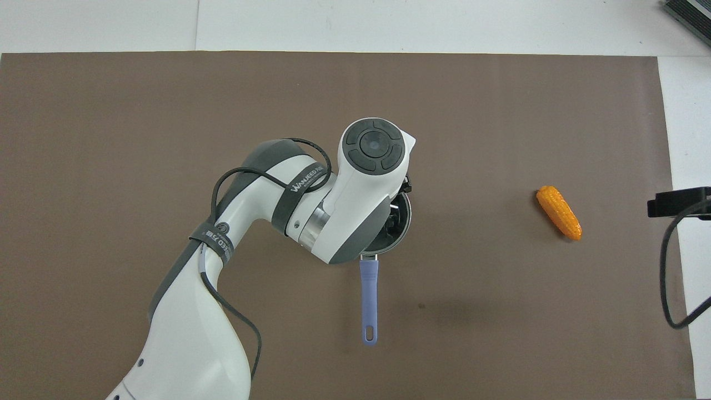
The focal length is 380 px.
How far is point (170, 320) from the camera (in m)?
0.359
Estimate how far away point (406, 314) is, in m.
0.849
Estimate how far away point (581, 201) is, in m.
0.888
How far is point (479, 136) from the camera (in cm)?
90.1
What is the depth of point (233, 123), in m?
0.903
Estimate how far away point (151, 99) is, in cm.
90.8
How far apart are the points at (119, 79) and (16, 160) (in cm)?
29.6
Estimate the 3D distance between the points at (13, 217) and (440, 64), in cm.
105.0
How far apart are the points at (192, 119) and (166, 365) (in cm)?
68.8
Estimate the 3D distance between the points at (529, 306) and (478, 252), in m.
0.163
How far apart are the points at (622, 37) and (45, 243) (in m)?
1.450
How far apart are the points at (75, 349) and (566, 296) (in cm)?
108.4
